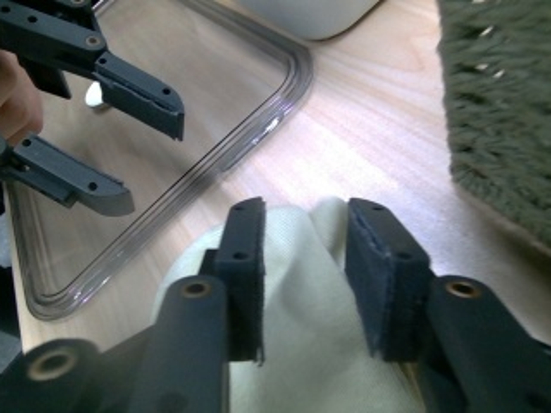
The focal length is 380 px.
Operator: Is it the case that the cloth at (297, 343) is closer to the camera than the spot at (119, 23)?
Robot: Yes.
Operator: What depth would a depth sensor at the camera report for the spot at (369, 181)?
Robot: The distance from the camera to the spot at (369, 181) is 15.1 cm.
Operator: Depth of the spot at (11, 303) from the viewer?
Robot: The range from the camera to the spot at (11, 303) is 41.0 cm.
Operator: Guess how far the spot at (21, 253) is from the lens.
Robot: In camera coordinates, the spot at (21, 253) has a depth of 22.1 cm.
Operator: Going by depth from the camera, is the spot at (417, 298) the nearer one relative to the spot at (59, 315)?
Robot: Yes.
